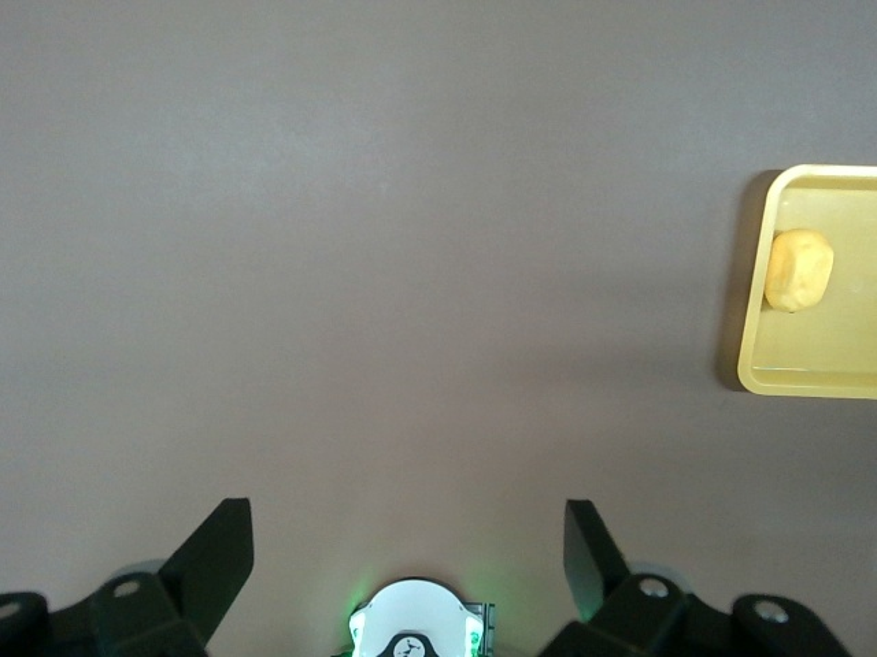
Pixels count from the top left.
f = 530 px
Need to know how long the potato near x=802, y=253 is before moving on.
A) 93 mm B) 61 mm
A
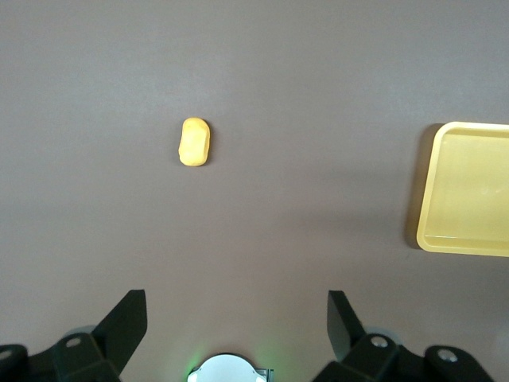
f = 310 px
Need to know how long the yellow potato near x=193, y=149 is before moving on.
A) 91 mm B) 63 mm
A
